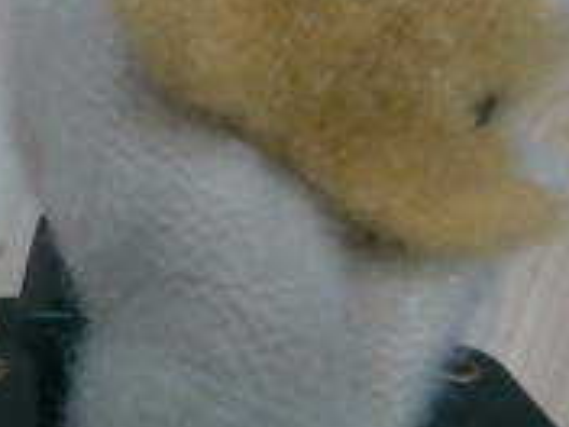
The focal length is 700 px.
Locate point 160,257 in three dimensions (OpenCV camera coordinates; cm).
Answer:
(-1.2, 0.4, 6.5)

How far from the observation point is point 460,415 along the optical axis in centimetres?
7.6

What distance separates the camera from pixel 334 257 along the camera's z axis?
0.223 feet

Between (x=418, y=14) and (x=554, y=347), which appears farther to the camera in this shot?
(x=554, y=347)

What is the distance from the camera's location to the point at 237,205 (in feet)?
0.210

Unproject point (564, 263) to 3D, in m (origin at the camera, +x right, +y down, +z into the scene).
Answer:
(0.073, 0.014, 0.207)

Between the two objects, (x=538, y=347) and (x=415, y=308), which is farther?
(x=538, y=347)

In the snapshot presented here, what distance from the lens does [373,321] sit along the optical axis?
0.070 m

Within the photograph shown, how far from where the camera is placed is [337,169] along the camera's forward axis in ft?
0.221

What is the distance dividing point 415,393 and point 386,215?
18mm

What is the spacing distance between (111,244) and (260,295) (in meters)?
0.016

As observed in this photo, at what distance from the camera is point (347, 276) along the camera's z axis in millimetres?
69

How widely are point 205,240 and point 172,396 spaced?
0.58 inches

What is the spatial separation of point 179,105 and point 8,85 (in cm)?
13.6

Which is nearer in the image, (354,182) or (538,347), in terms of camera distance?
(354,182)

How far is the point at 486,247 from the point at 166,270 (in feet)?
0.102

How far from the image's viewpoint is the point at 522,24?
0.225 ft

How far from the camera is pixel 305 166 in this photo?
0.067m

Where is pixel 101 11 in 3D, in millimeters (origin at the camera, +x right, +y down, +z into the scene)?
(-17, -19, 66)

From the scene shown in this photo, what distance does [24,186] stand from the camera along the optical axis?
0.567 feet
